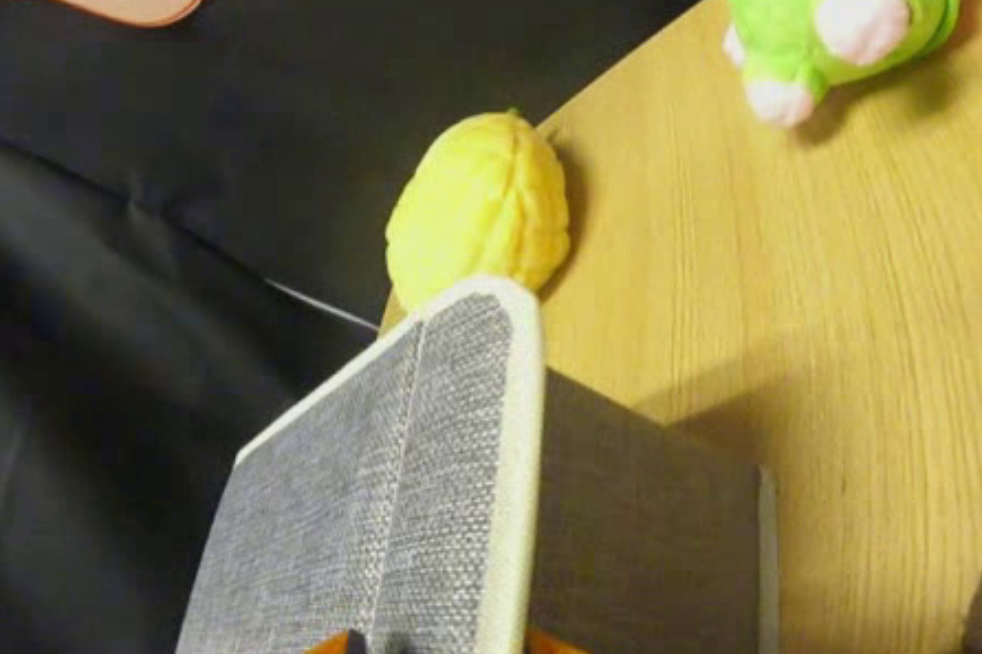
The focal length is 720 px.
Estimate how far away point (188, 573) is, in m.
0.929
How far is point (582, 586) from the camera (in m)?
0.183
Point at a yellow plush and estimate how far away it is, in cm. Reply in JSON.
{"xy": [481, 203], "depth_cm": 47.2}
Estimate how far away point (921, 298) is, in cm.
24.9
